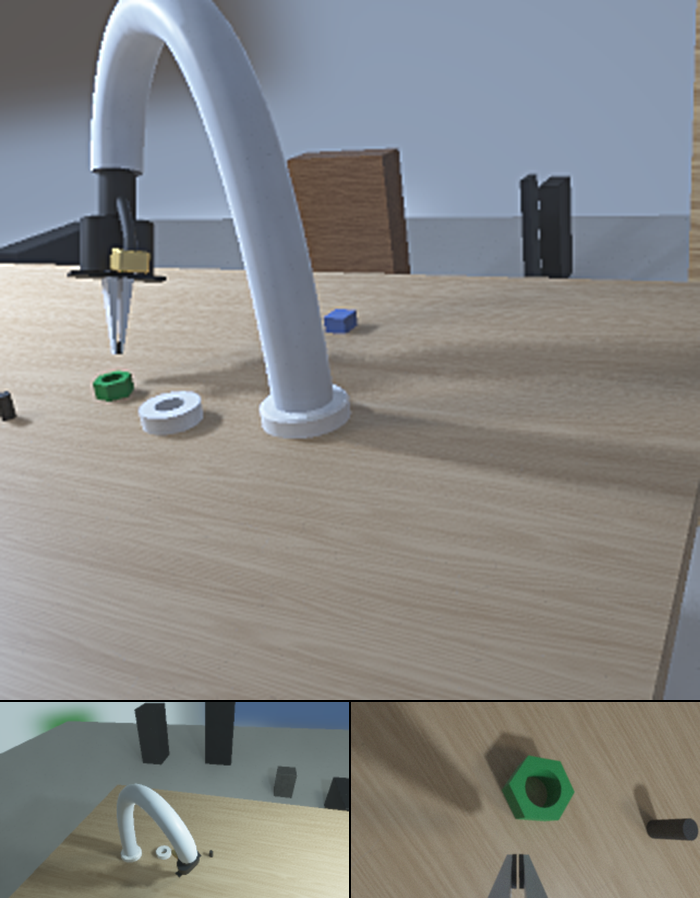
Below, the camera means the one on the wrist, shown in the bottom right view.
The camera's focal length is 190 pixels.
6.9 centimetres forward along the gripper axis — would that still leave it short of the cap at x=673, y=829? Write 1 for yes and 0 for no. 0
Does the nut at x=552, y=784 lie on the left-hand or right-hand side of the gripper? right
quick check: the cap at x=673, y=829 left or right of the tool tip right
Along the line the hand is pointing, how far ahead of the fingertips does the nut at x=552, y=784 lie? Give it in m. 0.044 metres
